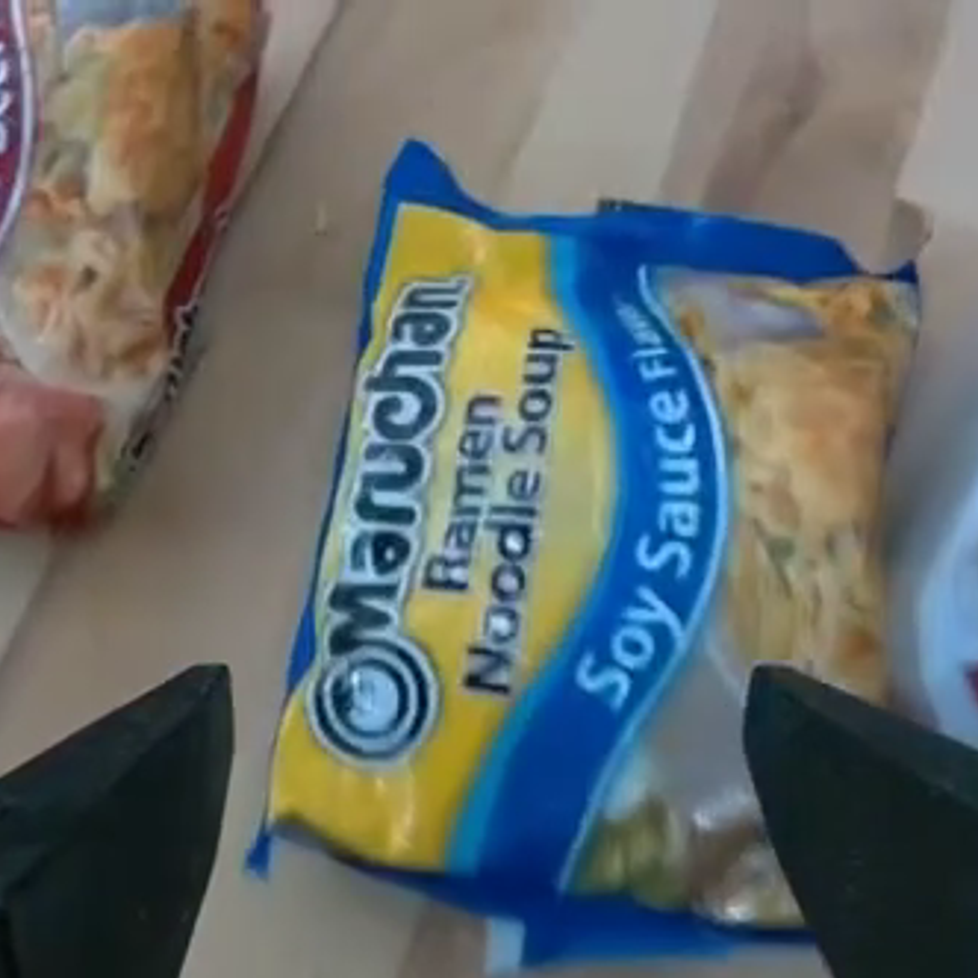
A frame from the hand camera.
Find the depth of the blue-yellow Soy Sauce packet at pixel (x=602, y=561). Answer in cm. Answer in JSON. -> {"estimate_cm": 16.0}
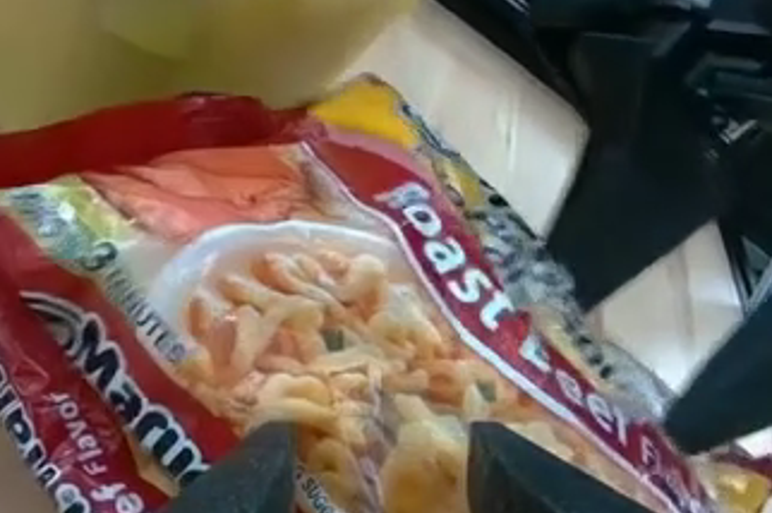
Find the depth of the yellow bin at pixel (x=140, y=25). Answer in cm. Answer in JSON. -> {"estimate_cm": 14.9}
